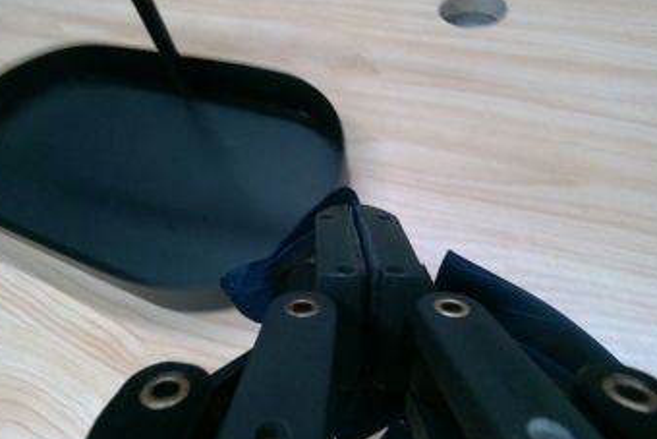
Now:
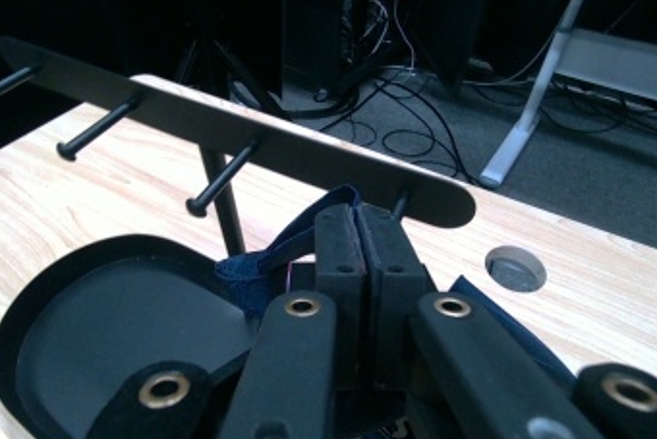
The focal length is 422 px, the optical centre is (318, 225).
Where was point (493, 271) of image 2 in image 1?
[451, 20]
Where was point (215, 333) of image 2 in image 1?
[156, 122]
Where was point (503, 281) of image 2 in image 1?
[462, 23]
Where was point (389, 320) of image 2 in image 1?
on the gripper
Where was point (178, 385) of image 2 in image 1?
on the gripper
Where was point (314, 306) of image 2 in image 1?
on the gripper
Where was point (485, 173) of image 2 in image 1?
hidden
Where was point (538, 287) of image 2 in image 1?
[501, 22]
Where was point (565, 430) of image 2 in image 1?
on the gripper
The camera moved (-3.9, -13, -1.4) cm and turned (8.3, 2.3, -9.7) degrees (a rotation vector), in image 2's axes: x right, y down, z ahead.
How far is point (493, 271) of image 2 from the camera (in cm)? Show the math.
Same point in image 1: (451, 20)
Lens distortion: small
Corrected for the turn = (451, 20) rotated by (-8.3, -2.3, 9.7) degrees = (452, 115)
Shift in y = 115 - 271 = -156 px
Pixels from centre = 115 - 225 = -110 px
Depth = (focal length * move down - pixels from centre * move ahead) / shift = (422 * (-13) - (-110) * (-1.4)) / (-156) = (-5486 - 154) / (-156) = -5640 / (-156) = 36.2 cm
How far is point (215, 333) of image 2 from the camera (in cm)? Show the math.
Same point in image 1: (156, 122)
Lens distortion: small
Corrected for the turn = (156, 122) rotated by (-8.3, -2.3, 9.7) degrees = (156, 157)
Shift in y = 157 - 333 = -176 px
Pixels from centre = 157 - 225 = -68 px
Depth = (focal length * move down - pixels from centre * move ahead) / shift = (422 * (-13) - (-68) * (-1.4)) / (-176) = (-5486 - 95.2) / (-176) = -5581.2 / (-176) = 31.7 cm
